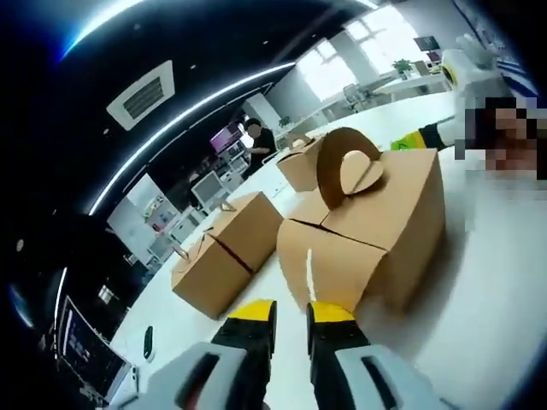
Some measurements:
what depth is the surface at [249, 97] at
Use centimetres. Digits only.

496.4

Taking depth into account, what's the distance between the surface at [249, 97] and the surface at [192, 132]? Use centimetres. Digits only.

221.8

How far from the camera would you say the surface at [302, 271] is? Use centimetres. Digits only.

11.7

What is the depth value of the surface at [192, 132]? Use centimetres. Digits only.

438.1

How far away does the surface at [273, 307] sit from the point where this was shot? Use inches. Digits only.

4.0

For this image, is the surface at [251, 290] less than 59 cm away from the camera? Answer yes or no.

yes

